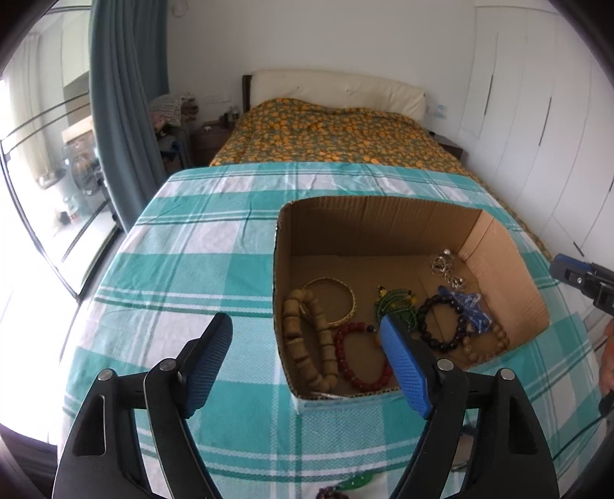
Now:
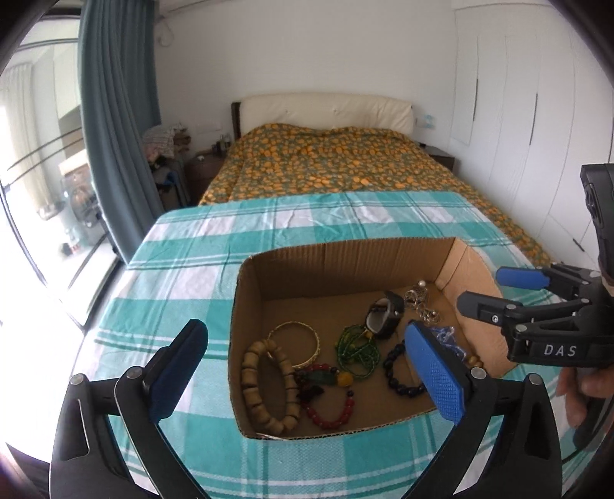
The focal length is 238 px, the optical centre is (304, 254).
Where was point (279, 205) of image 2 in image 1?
[300, 168]
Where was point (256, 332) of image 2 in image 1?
[289, 285]
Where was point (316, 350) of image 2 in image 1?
[353, 307]
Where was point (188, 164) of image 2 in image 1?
[194, 134]
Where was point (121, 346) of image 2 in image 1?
[126, 304]
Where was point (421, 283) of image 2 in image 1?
[446, 252]
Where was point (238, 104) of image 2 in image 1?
[249, 77]
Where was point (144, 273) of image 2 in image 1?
[154, 227]
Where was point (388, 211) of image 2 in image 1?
[409, 185]
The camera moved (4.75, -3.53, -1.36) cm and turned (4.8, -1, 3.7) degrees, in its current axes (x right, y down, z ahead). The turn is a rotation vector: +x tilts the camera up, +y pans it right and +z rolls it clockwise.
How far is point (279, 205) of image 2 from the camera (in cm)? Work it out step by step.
Same point in image 1: (300, 168)
Lens distortion: small
Without the rotation = (300, 168) rotated by (-4.8, 1, -3.7) degrees = (299, 190)
Shift in x = 299 - 279 = 20 px
Pixels from centre = 299 - 304 = -5 px
Depth = (focal length · move right - pixels from centre · move ahead) / shift = (238 · 4.75 - (-5) · (-1.36)) / 20 = (1130.5 - 6.8) / 20 = 1123.7 / 20 = 56.2 cm
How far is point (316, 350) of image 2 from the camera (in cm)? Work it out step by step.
Same point in image 1: (353, 307)
Lens distortion: small
Without the rotation = (353, 307) rotated by (-4.8, 1, -3.7) degrees = (363, 325)
Shift in x = 363 - 316 = 47 px
Pixels from centre = 363 - 304 = 59 px
Depth = (focal length · move right - pixels from centre · move ahead) / shift = (238 · 4.75 - 59 · (-1.36)) / 47 = (1130.5 - (-80.24)) / 47 = 1210.74 / 47 = 25.8 cm
